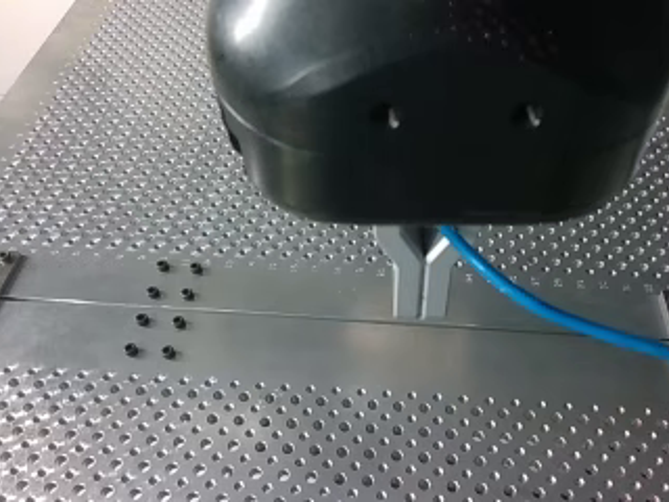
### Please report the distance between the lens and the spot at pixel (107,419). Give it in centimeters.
Approximately 48.5 cm

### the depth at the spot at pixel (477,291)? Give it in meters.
Approximately 0.557 m

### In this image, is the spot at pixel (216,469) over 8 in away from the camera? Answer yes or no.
Yes

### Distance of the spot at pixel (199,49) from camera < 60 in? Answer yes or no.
Yes

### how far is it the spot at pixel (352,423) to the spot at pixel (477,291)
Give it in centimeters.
Approximately 16.8 cm

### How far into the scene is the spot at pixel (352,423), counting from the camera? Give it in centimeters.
Approximately 47.6 cm

